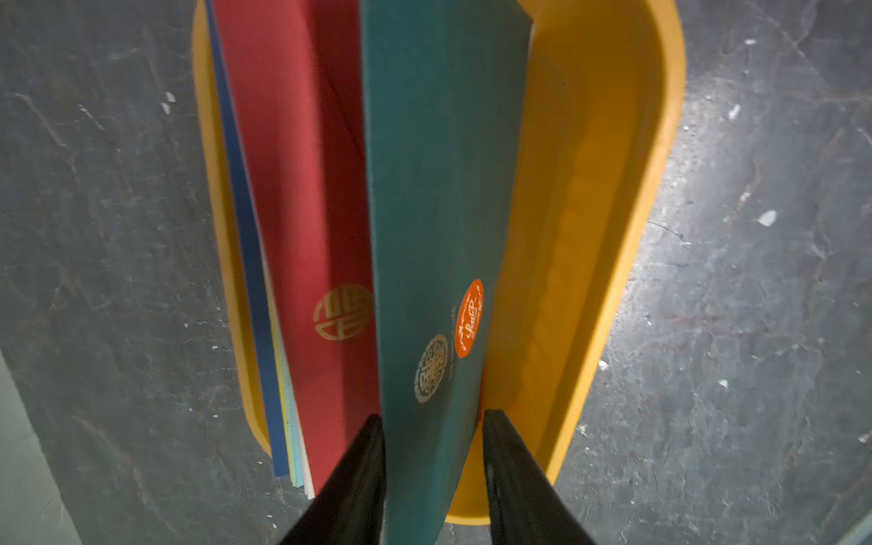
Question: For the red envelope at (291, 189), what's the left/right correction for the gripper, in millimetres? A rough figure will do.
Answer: left by 44 mm

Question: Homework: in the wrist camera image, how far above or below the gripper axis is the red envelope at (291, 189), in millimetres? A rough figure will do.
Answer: up by 64 mm

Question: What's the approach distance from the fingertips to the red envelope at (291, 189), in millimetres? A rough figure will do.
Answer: 31 mm

